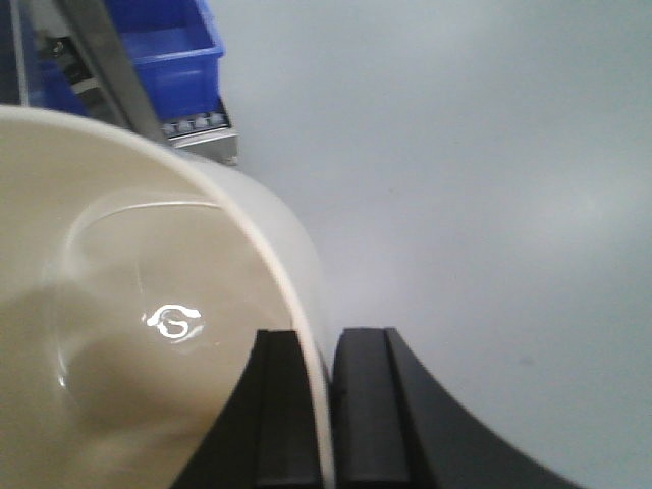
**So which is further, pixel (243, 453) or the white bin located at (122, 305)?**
the white bin located at (122, 305)

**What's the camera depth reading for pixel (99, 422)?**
approximately 17.6 cm

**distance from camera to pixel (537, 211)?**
approximately 130.3 cm

